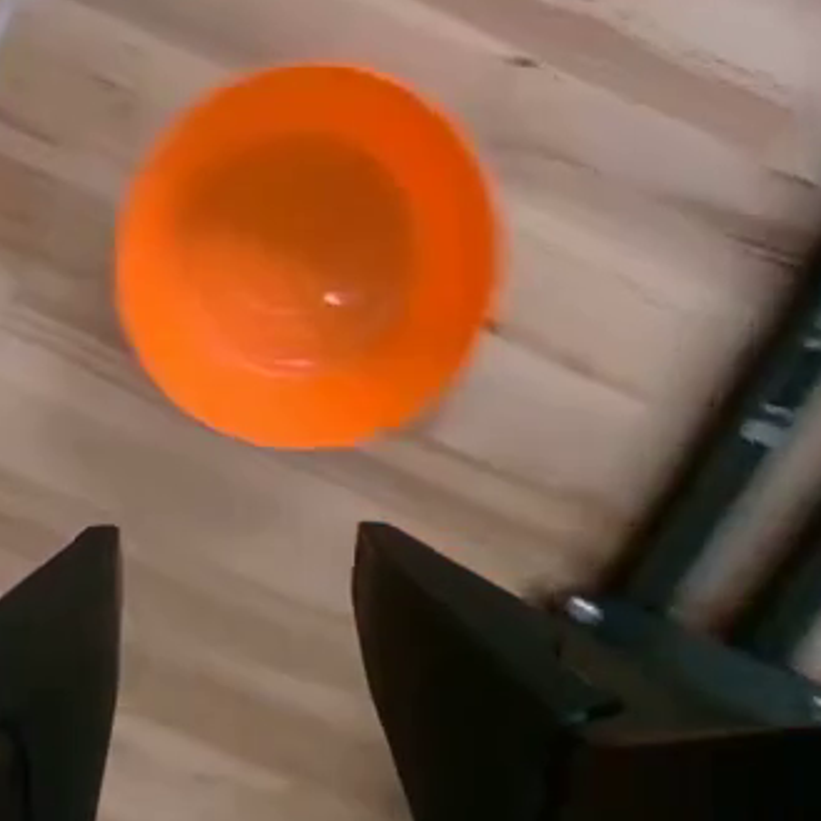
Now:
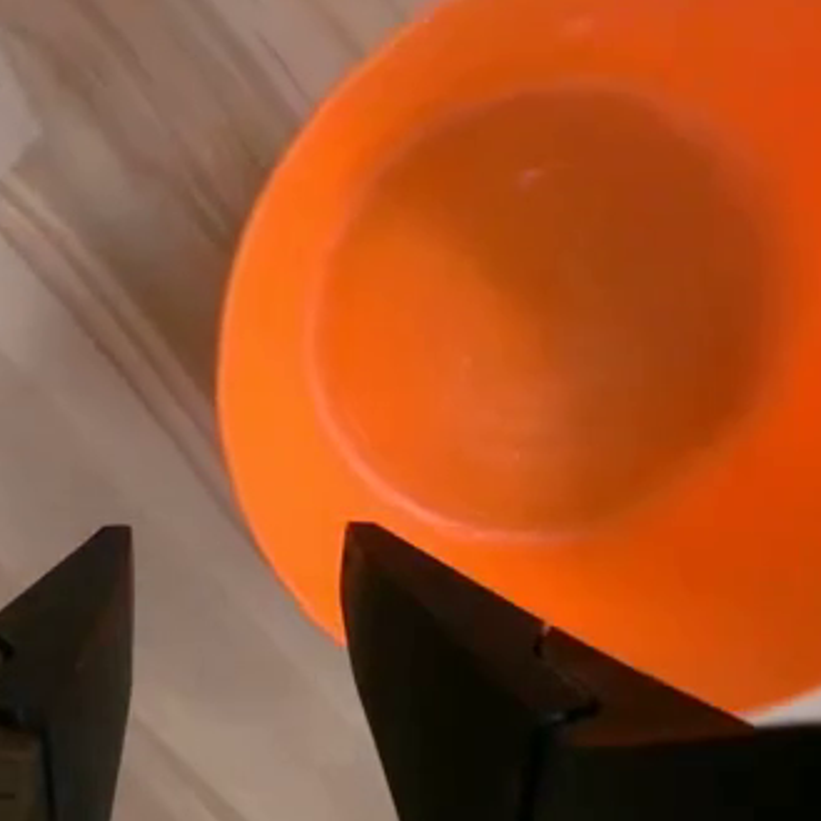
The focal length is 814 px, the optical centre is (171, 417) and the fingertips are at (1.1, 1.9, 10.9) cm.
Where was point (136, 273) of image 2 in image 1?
[98, 328]
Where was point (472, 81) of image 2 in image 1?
[218, 156]
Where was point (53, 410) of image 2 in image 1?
[83, 414]
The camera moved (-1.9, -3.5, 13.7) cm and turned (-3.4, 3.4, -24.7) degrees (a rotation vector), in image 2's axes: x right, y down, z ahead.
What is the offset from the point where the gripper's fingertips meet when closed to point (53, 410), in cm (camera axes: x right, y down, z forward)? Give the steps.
Match in image 1: (83, 414)
Lens distortion: small
Without the rotation = (83, 414) rotated by (3.4, -3.4, 24.7) degrees = (55, 320)
Disparity in y = 320 - 410 = -90 px
Pixels from centre = 320 - 417 = -97 px
Depth = (focal length * move down - pixels from centre * move ahead) / disparity = (814 * (-3.5) - (-97) * 13.7) / (-90) = (-2849 - (-1328.9)) / (-90) = -1520.1 / (-90) = 16.9 cm
Right of the camera = (x - centre x) * depth / focal length = (53 - 171) * 16.9 / 814 = -2.4 cm
Down from the camera = (y - centre y) * depth / focal length = (410 - 417) * 16.9 / 814 = -0.1 cm
Offset = (right, down, depth) - fingertips = (-2.4, -0.1, 16.9) - (1.1, 1.9, 10.9) = (-3.5, -2.0, 6.0) cm
If I closed now, would that point be between the fingertips? no
